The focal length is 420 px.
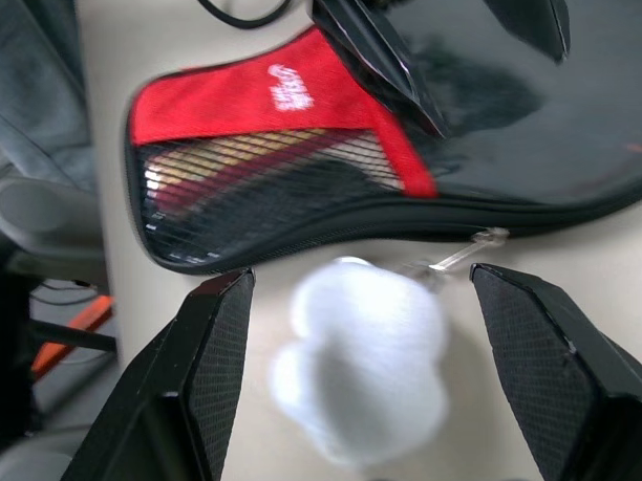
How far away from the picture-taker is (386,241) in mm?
173

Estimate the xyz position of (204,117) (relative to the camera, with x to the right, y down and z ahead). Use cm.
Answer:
(-5.6, -5.9, 19.9)

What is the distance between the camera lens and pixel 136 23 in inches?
11.10

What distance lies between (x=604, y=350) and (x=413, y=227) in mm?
102

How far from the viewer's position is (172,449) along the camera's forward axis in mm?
62

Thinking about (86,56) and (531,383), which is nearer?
(531,383)

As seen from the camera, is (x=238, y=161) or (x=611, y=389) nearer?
(x=611, y=389)

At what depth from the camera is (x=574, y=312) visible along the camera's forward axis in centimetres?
7.2

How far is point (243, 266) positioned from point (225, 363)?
0.335ft

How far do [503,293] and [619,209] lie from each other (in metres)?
0.11

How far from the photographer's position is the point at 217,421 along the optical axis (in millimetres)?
71

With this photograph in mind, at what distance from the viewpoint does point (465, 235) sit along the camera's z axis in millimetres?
163

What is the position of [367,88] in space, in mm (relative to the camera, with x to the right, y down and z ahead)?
(18, -59, 159)

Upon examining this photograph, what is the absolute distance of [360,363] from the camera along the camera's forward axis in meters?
0.13

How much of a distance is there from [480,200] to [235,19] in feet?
0.66

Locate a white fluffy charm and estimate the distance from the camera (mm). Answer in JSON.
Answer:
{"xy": [362, 359], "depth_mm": 126}

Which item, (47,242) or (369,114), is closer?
(369,114)

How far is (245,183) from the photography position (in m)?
0.18
